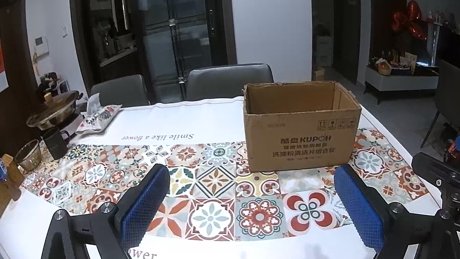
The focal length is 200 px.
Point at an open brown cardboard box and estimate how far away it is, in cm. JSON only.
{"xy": [301, 138], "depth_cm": 37.8}
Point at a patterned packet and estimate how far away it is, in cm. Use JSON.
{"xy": [97, 115], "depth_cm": 61.4}
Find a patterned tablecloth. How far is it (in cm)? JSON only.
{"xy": [202, 180], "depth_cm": 41.4}
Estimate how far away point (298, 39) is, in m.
1.443
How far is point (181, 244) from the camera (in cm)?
27.3
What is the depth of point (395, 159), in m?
0.401
